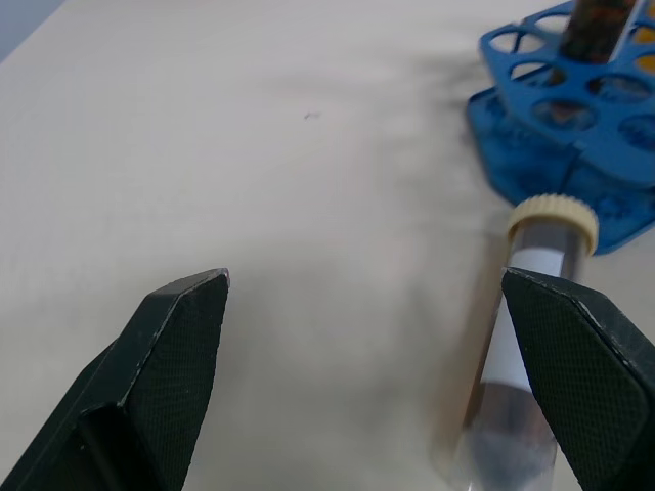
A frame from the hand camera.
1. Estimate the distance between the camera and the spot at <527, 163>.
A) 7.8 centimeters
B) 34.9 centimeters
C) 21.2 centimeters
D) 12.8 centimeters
C) 21.2 centimeters
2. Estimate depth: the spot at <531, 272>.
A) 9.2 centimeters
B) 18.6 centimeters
A) 9.2 centimeters
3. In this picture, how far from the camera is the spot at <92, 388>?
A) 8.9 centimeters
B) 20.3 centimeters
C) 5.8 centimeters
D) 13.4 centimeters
C) 5.8 centimeters
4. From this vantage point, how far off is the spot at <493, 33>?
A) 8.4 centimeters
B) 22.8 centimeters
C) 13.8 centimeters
B) 22.8 centimeters
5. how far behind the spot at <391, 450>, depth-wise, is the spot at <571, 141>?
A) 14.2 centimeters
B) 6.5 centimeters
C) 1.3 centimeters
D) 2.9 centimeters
D) 2.9 centimeters
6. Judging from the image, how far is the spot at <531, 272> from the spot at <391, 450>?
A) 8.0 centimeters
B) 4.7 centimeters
A) 8.0 centimeters
